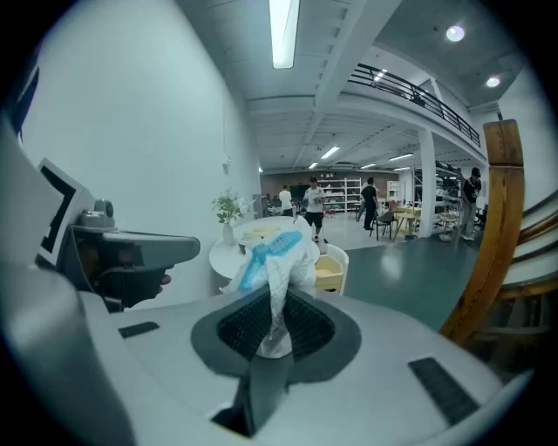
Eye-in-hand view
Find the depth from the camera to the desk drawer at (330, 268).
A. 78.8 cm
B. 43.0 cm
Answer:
A
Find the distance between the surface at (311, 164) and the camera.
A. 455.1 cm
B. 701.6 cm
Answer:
A
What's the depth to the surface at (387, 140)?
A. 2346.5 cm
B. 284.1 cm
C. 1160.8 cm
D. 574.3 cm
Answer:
B
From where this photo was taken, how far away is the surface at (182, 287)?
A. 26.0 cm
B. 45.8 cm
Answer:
B
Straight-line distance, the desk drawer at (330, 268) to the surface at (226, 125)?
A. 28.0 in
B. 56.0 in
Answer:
B
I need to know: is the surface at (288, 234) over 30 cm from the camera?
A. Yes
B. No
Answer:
B
